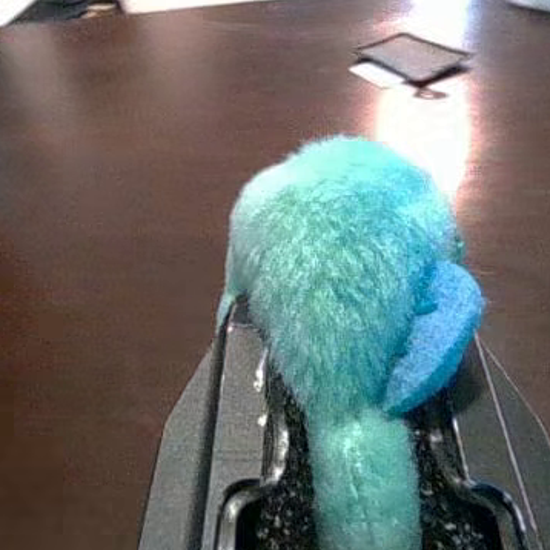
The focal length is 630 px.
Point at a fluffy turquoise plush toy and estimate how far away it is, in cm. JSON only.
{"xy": [343, 238], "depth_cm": 7.4}
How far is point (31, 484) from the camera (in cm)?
26.9
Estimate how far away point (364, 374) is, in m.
0.068
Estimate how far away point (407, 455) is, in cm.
6.8
